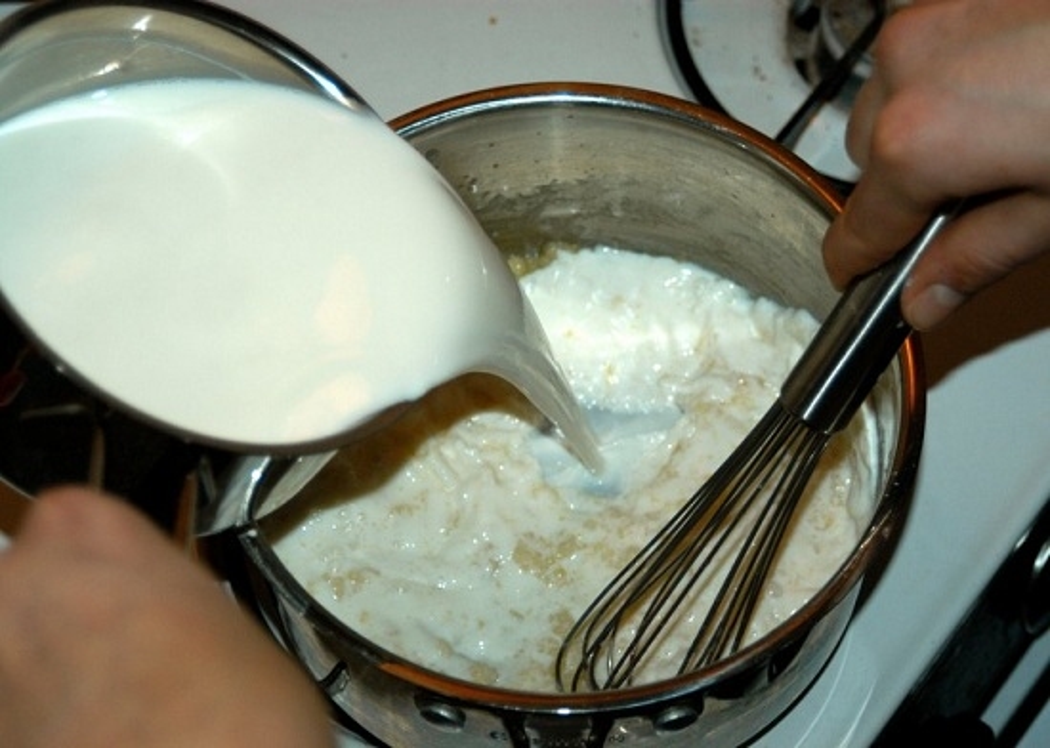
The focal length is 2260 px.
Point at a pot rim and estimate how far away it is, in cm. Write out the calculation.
Position in the image: (802, 615)
Edge pixels: (608, 712), (693, 105)
Apparent size = √((693 - 608)² + (712 - 105)²) = 613 px
Actual size ≈ 17.5 cm
Depth = focal length · actual size / apparent size = 2260 · 17.5 / 613 = 64.5 cm
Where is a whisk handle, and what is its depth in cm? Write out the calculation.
Position in the image: (856, 340)
Edge pixels: (804, 420), (953, 205)
Apparent size = √((953 - 804)² + (420 - 205)²) = 262 px
Actual size ≈ 7.5 cm
Depth = focal length · actual size / apparent size = 2260 · 7.5 / 262 = 64.7 cm
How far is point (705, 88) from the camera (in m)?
0.78
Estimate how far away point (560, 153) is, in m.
0.76
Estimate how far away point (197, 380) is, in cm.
60.1
